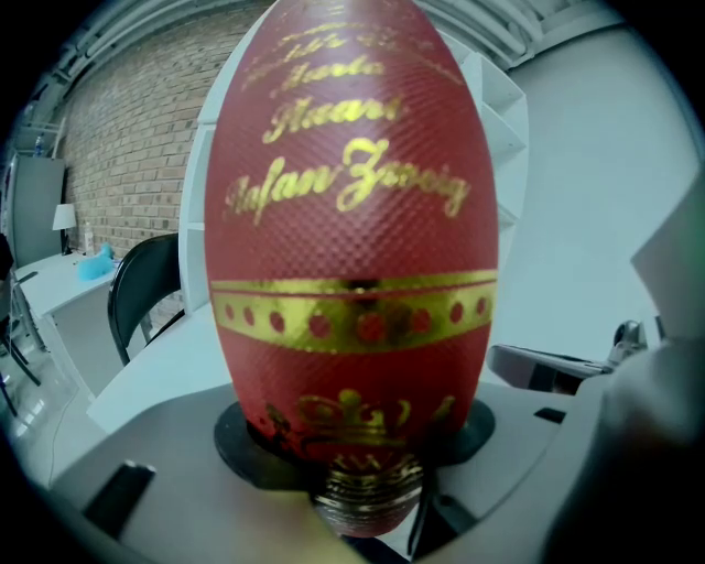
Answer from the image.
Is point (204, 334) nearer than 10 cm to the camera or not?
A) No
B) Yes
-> A)
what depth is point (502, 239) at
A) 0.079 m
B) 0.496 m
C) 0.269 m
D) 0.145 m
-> B)
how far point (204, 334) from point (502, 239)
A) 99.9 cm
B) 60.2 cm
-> A)
